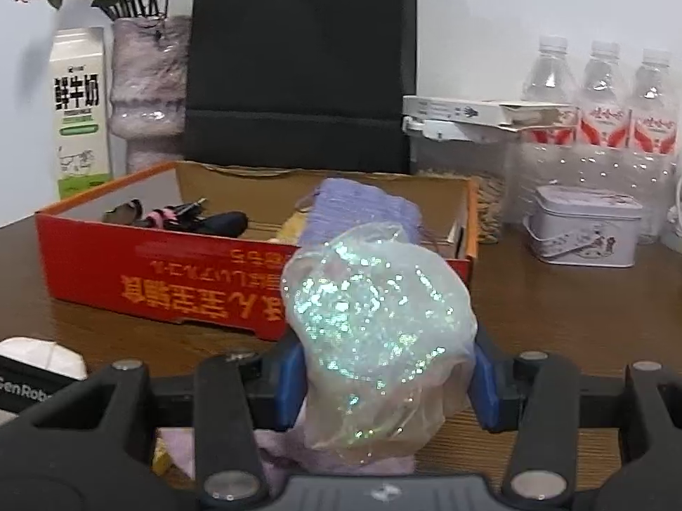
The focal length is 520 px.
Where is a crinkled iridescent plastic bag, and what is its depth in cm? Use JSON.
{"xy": [380, 315], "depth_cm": 11.9}
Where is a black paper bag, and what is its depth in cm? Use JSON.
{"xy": [302, 64], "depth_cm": 52.4}
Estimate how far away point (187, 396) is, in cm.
8.9
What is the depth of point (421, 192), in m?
0.514
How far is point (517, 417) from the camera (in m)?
0.094
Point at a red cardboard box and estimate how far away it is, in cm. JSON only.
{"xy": [173, 277], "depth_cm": 32.4}
